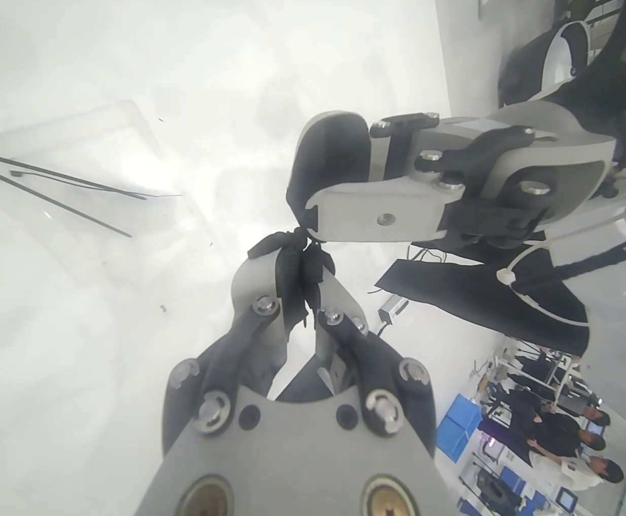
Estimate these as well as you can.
- Who is nearer to the camera, pixel <36, 132> or pixel <443, 77>?
- pixel <36, 132>
- Who is nearer to the camera, pixel <486, 494> or pixel <335, 328>?
- pixel <335, 328>
- Who is nearer to the camera, pixel <370, 221> or pixel <66, 273>?
- pixel <370, 221>
- Pixel <244, 109> — depth? Report lengths in metres.
- 0.216 metres
- If you measured straight from pixel <486, 494> to pixel <443, 77> with a ruler, what would you get? Report lengths in metres.
- 5.876 metres
- How far does pixel <244, 109> sit from pixel <66, 273>? Report lengths in metres.
- 0.208 metres
